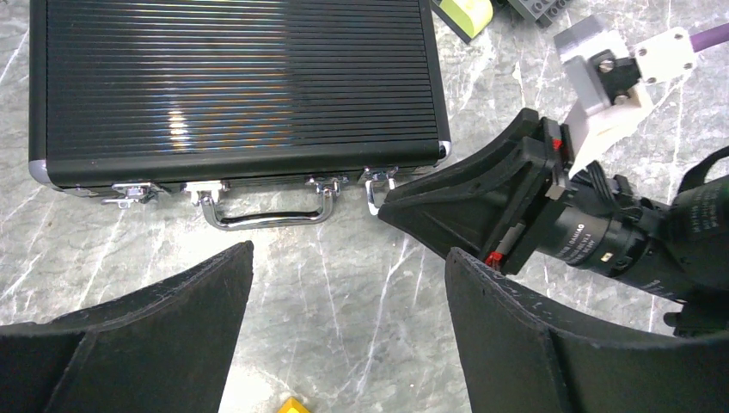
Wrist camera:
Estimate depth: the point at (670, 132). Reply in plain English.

The point at (670, 132) is at a depth of 0.427 meters.

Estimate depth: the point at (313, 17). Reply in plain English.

The point at (313, 17) is at a depth of 0.288 meters.

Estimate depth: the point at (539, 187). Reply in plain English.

The point at (539, 187) is at a depth of 0.204 meters.

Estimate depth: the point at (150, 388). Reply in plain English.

The point at (150, 388) is at a depth of 0.078 meters.

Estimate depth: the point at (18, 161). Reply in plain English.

The point at (18, 161) is at a depth of 0.293 meters.

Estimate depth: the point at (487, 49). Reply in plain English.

The point at (487, 49) is at a depth of 0.394 meters.

